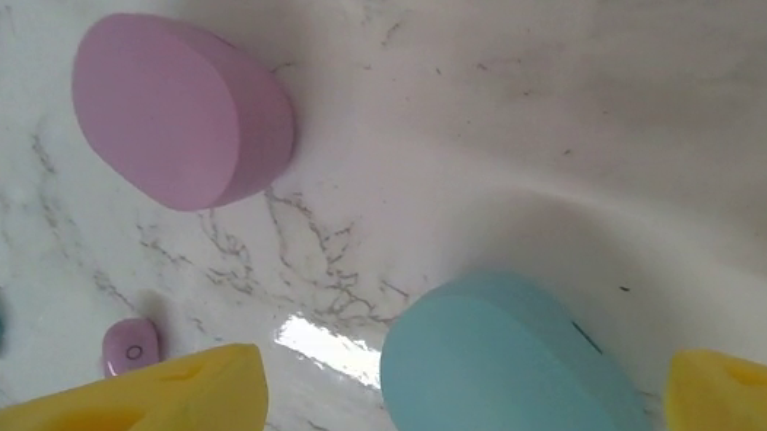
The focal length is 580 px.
Operator: In the image, to move the purple case located at [178, 109] to the purple bud, is the direction down or up?
Robot: down
Operator: to bring the teal case located at [514, 389] to the purple bud, closer to camera or farther from camera?
Robot: farther
Operator: Is the purple bud to the right of the teal case located at [514, 389] or to the left of it, in the image?
Robot: left
Operator: Taking the teal case located at [514, 389] as the fixed target, in which direction, right or left, must the purple case located at [178, 109] travel within the frame?
Robot: right
Operator: Does the width of the purple case located at [178, 109] fall short of 0.07 meters?
Robot: yes
Operator: Answer up or down. In the frame, which way is the teal case located at [514, 389] from the purple case located at [178, 109]?
Robot: down
